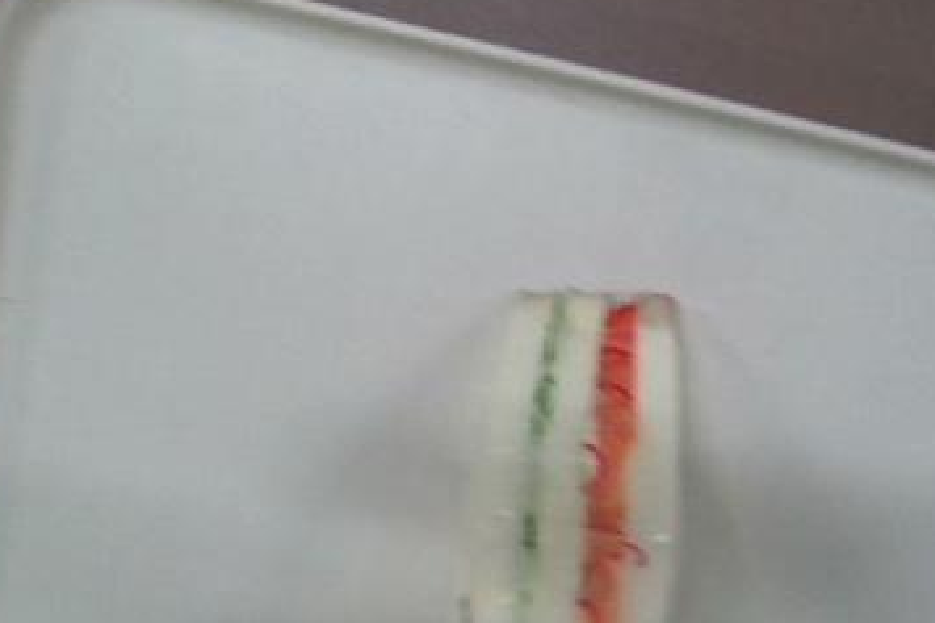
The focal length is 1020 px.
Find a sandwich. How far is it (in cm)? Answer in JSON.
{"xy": [560, 555], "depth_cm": 26.0}
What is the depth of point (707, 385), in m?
0.311
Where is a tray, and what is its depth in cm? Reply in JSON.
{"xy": [187, 266], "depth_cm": 30.6}
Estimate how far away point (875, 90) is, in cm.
29.4
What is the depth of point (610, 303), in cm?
29.8
